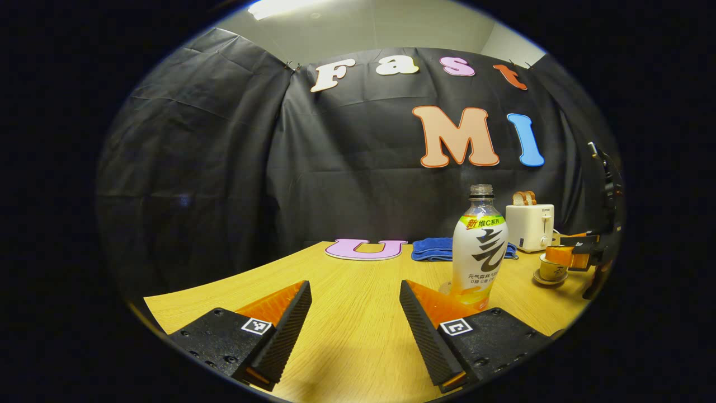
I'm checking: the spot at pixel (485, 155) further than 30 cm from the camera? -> Yes.
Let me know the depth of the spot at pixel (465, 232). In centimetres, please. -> Looks like 16 cm.
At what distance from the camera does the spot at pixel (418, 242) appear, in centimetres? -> It's about 65 cm away.
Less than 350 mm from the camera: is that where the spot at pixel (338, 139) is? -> No.
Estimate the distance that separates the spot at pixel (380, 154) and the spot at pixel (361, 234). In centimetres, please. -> It comes to 43 cm.
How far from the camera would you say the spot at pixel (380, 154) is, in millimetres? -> That's 790 mm.
